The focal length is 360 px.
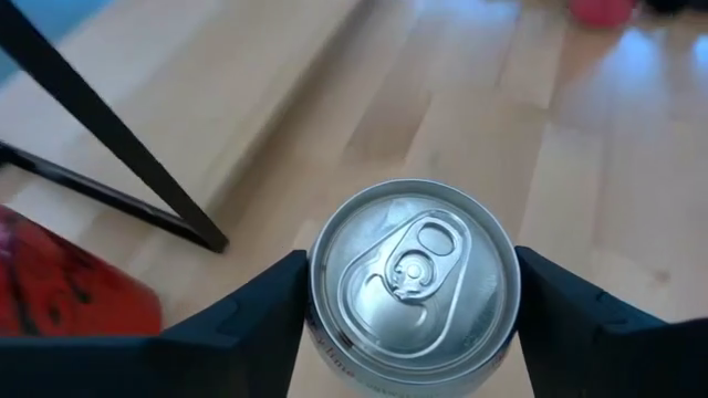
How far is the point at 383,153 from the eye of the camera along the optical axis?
0.275 metres

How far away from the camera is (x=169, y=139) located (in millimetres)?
227

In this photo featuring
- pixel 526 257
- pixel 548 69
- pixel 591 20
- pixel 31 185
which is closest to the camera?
pixel 526 257

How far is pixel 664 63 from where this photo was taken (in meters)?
0.317

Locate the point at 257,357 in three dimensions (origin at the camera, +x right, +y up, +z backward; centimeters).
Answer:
(-1.7, -2.7, -6.2)

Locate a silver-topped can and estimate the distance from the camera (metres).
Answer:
(413, 274), 0.089 metres

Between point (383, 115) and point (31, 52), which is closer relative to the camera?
point (31, 52)

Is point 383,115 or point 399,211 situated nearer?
point 399,211

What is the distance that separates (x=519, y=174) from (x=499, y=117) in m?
0.055

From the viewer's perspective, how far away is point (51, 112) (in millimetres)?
240

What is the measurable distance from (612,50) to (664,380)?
379mm

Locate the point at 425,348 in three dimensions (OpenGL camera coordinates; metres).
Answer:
(0.016, -0.034, -0.083)

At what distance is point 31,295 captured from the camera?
0.127 m

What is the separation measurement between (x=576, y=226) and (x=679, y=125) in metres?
0.140

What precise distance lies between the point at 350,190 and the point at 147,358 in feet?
0.737

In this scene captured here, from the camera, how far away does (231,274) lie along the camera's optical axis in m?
0.230

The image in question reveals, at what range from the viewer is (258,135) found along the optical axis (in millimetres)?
231

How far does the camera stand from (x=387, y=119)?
29.1 cm
